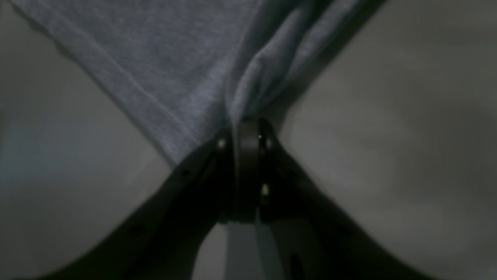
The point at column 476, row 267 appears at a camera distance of 0.098 m.
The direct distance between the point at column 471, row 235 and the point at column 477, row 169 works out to 0.028 m.
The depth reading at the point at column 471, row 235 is 0.100 m.
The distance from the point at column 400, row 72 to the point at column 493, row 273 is 0.092 m.
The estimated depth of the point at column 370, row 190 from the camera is 0.117 m.
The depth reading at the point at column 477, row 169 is 0.101 m.
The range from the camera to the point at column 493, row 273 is 0.096 m.
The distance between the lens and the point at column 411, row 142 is 0.113 m.
